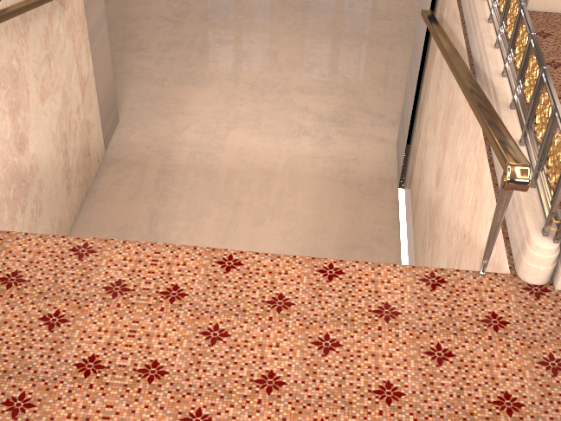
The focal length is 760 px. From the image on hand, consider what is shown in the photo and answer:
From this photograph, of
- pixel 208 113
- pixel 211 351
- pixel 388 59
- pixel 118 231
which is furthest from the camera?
pixel 388 59

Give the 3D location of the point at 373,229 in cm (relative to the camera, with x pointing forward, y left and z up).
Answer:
(926, -113, -23)

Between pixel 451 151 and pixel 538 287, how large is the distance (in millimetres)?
2619

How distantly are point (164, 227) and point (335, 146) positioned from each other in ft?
9.30

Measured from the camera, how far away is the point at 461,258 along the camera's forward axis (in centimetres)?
569

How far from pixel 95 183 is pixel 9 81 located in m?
2.86

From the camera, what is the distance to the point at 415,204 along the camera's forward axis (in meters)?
8.64

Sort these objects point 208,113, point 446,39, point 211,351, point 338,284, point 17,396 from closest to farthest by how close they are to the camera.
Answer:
point 17,396 → point 211,351 → point 338,284 → point 446,39 → point 208,113

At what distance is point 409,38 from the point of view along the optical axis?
43.8 feet

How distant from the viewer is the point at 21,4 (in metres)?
6.88

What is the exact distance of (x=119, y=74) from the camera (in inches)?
473

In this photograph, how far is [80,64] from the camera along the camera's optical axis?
903 centimetres

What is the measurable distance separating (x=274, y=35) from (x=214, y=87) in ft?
6.73

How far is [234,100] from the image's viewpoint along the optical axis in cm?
1151

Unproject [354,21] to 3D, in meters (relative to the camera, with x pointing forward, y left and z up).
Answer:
(13.81, -1.31, 3.31)

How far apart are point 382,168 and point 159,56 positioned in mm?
4386

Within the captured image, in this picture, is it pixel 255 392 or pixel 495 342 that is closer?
pixel 255 392

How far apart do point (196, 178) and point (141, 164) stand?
2.58 ft

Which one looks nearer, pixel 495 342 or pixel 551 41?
pixel 495 342

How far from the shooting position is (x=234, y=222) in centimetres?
927

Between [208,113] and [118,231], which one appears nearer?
[118,231]

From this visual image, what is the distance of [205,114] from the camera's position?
11.2 metres

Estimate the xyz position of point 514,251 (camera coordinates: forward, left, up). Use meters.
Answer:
(4.36, -1.34, -0.24)
